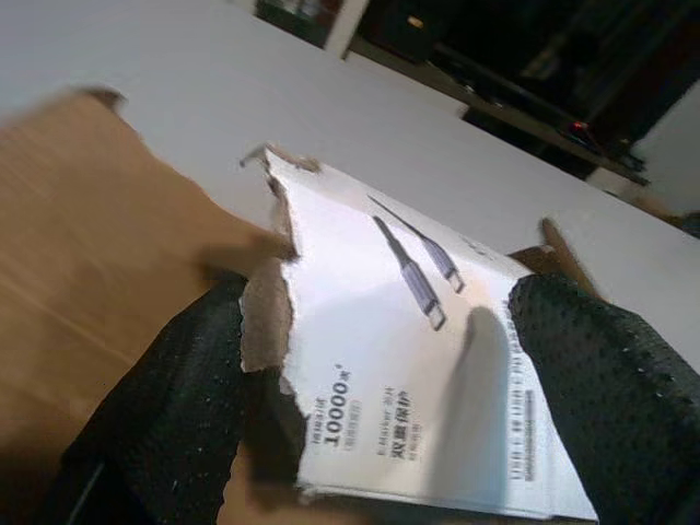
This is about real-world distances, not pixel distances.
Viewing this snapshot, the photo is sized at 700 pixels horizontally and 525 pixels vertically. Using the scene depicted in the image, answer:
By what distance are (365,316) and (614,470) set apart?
0.050m

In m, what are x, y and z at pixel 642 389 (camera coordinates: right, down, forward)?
(0.044, 0.019, 0.066)

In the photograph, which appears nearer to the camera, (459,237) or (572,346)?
(572,346)

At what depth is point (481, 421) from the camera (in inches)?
4.01

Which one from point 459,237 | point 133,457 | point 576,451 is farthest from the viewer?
point 459,237

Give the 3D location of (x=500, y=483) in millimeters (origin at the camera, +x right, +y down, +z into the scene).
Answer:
(33, 51, 100)

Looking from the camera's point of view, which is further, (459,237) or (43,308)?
(459,237)

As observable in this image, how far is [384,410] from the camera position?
0.086 meters

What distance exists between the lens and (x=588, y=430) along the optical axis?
76 millimetres

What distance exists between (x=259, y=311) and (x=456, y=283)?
5.5 centimetres

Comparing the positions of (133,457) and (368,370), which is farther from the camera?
(368,370)

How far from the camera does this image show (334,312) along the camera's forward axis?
0.087 m

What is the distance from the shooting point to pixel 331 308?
0.087 m

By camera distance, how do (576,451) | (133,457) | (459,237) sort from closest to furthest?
(133,457)
(576,451)
(459,237)

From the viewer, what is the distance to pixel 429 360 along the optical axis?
0.099 metres

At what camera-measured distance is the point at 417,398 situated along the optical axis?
0.303ft

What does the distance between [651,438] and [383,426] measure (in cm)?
4.4

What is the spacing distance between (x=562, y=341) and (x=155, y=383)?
0.241ft

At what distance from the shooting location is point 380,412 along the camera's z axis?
86mm

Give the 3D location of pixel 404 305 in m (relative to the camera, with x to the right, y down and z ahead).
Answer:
(0.011, 0.010, 0.101)

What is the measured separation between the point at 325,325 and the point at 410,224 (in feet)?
0.167

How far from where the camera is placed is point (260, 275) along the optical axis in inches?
3.48

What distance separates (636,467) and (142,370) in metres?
0.076
